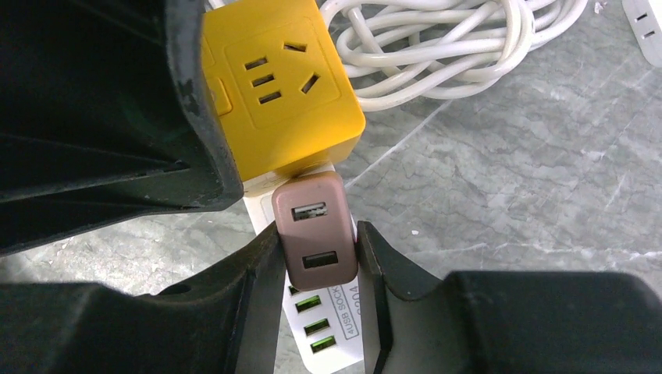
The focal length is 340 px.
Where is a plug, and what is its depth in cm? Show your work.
Pixel: (311, 209)
Opposite edges: (303, 177), (329, 285)
Size in pixels = sqrt((329 - 303)**2 + (285 - 177)**2) = 111 px
Physical size ~ 4.0 cm
Distance = focal length * physical size / size in pixels = 340 * 4.0 / 111 = 12.3 cm
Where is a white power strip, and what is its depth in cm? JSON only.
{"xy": [640, 19], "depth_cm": 23.0}
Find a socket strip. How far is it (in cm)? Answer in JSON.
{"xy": [322, 311], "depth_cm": 17.2}
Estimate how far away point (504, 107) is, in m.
0.221
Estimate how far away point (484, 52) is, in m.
0.189
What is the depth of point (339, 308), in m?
0.172
